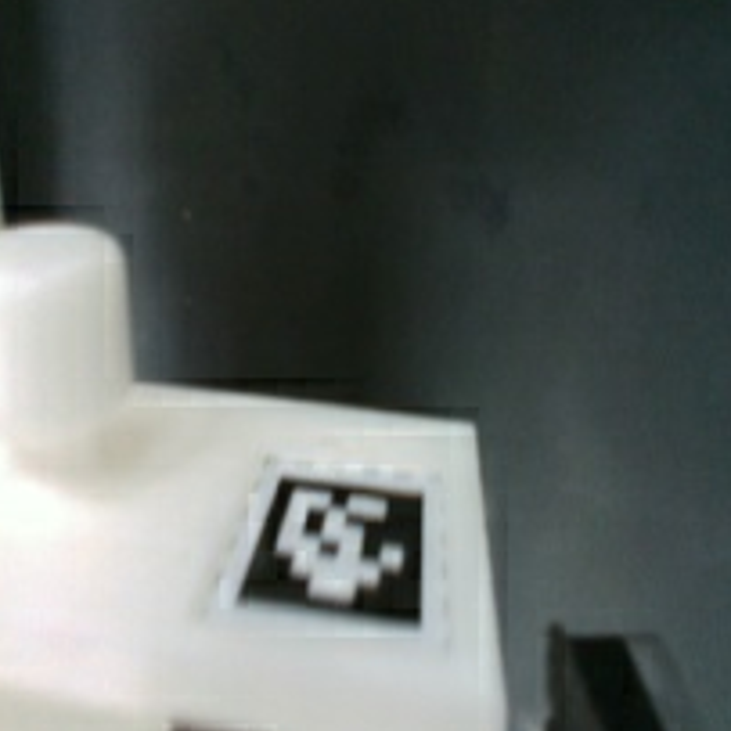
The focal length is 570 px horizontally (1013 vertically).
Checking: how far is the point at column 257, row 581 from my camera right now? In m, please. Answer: 0.067
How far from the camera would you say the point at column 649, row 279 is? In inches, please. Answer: 5.2
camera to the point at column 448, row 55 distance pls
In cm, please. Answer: 12.9
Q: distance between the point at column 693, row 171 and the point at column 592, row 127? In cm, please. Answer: 2.3
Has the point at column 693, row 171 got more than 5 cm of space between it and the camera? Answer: Yes
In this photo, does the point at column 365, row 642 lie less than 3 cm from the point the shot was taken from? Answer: No
